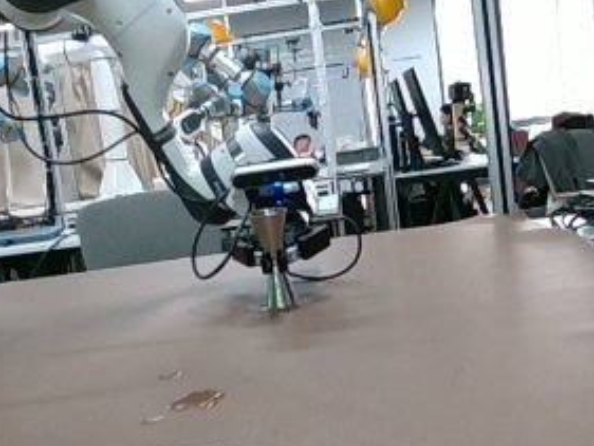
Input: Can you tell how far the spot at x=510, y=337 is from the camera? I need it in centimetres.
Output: 73.9 cm
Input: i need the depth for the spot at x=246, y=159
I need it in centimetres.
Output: 105.4 cm
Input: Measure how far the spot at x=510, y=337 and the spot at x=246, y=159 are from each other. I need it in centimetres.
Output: 44.6 cm
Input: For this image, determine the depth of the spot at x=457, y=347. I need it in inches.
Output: 28.7 in
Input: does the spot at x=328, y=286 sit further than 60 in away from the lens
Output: no
